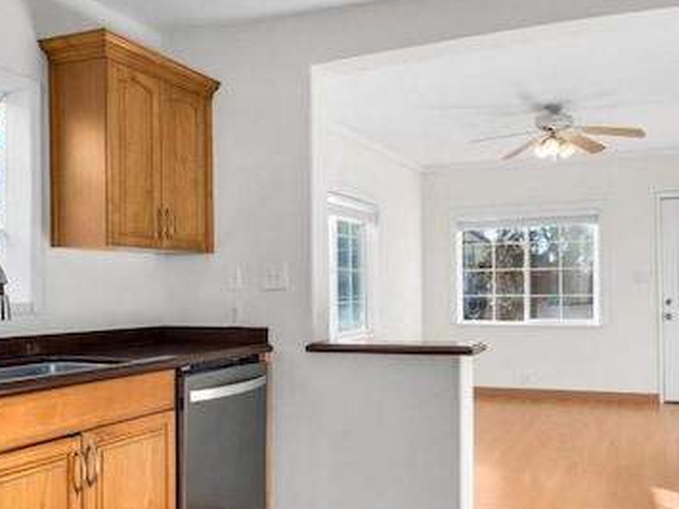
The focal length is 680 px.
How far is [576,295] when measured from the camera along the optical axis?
22.0 feet

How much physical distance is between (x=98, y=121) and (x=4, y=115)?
419 mm

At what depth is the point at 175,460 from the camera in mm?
2598

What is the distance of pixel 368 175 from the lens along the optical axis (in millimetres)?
6246

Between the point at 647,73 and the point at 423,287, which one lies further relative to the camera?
the point at 423,287

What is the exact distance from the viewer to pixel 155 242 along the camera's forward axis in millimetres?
3050

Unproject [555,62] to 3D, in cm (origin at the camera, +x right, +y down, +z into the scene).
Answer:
(127, -112, 396)

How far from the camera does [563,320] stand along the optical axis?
22.1 feet

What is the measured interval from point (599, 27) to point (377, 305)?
12.7 feet

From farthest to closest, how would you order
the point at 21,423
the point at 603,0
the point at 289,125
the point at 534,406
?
1. the point at 534,406
2. the point at 289,125
3. the point at 603,0
4. the point at 21,423

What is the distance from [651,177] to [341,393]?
468 cm

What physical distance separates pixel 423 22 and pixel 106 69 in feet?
4.37

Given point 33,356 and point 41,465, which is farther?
point 33,356

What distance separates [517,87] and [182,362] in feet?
9.72

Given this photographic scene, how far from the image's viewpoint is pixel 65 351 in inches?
116

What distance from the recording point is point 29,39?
2.94m

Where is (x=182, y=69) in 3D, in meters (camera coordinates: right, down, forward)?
(-0.69, -0.82, 3.20)

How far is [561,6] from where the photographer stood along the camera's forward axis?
277 centimetres

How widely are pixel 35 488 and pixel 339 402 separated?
133cm

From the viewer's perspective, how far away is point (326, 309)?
3.27m

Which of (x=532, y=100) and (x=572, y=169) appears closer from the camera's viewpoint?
(x=532, y=100)

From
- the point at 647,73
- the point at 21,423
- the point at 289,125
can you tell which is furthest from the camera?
the point at 647,73

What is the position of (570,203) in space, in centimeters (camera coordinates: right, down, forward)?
(232, -51, 667)
